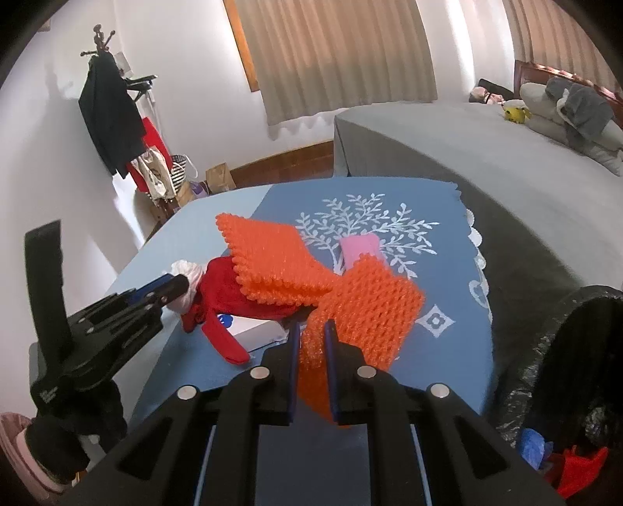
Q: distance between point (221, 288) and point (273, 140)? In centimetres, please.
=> 202.5 cm
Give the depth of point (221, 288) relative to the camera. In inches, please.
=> 7.9 in
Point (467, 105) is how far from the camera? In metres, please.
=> 1.228 m
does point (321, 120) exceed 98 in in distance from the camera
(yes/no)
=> no
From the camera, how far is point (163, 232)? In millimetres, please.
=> 449 mm
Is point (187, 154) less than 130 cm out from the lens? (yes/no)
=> no
